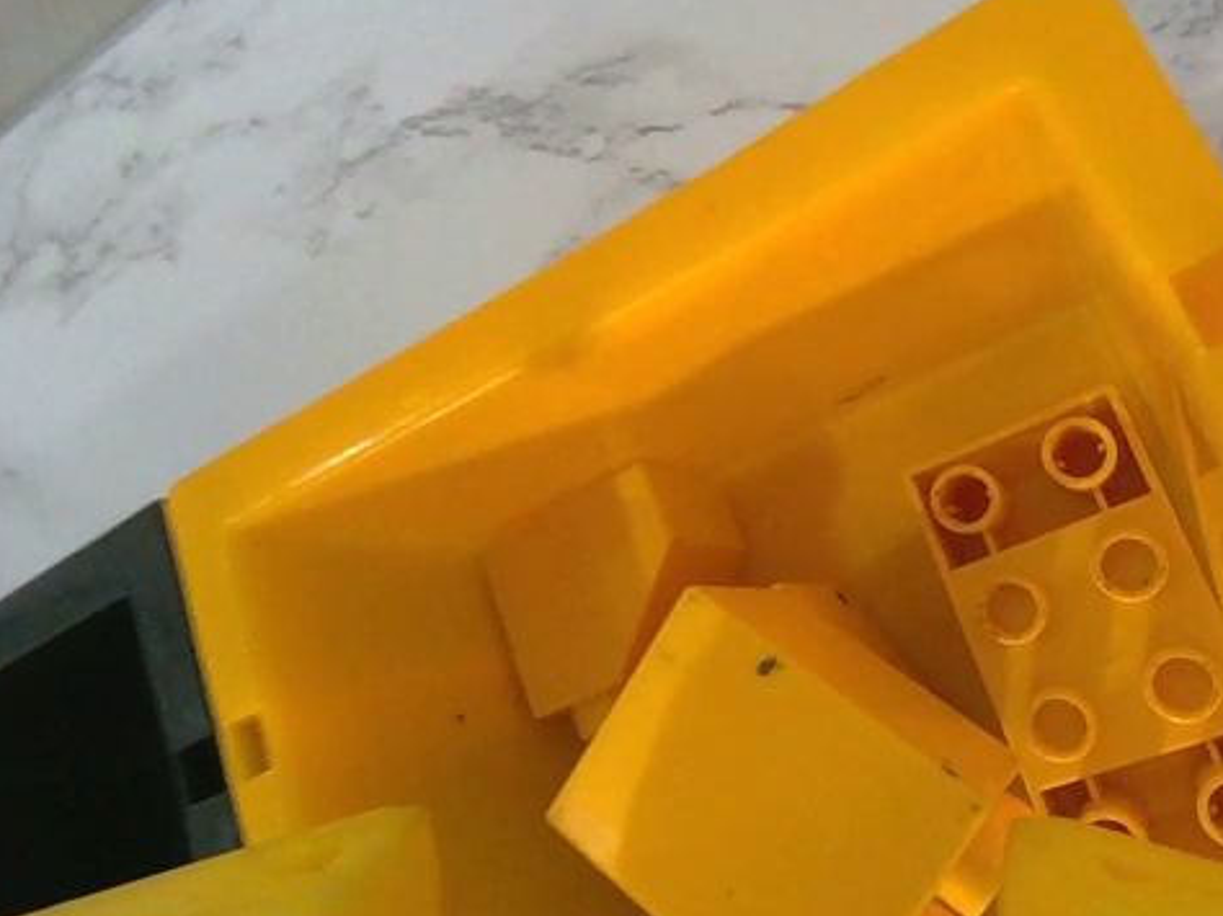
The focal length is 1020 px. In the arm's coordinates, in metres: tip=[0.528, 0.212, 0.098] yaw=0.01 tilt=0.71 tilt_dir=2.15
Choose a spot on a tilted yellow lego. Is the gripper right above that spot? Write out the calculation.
Tilted yellow lego: at (780, 839)
Spot straight below the gripper: (811, 823)
Error right in the picture ≈ -0.004 m
Error up in the picture ≈ -0.002 m
Picture right, in the arm's axes = (cos(yaw), sin(yaw)) = (cos(0.01), sin(0.01)) = (1.000, 0.010)
Picture up, in the arm's axes = (-sin(yaw), cos(yaw)) = (-0.010, 1.000)
Move = error right × picture right + error up × picture up = -0.004 × (1.000, 0.010) + (-0.002) × (-0.010, 1.000) = (-0.004, -0.002) m
New position = tip + move = (0.528, 0.212) + (-0.004, -0.002) = (0.524, 0.210) m
Length of the move = √((-0.004)² + (-0.002)²) = 0.004 m
Lined up (within 0.02 m)? 0.004 < 0.02, so yes
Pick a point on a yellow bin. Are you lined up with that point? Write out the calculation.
Yellow bin: at (357, 597)
Spot straight below the gripper: (811, 823)
Error right in the picture ≈ -0.059 m
Error up in the picture ≈ 0.026 m
Picture right, in the arm's axes = (cos(yaw), sin(yaw)) = (cos(0.01), sin(0.01)) = (1.000, 0.010)
Picture up, in the arm's axes = (-sin(yaw), cos(yaw)) = (-0.010, 1.000)
Move = error right × picture right + error up × picture up = -0.059 × (1.000, 0.010) + 0.026 × (-0.010, 1.000) = (-0.059, 0.025) m
New position = tip + move = (0.528, 0.212) + (-0.059, 0.025) = (0.469, 0.237) m
Length of the move = √((-0.059)² + 0.025²) = 0.064 m
Lined up (within 0.02 m)? 0.064 ≥ 0.02, so no
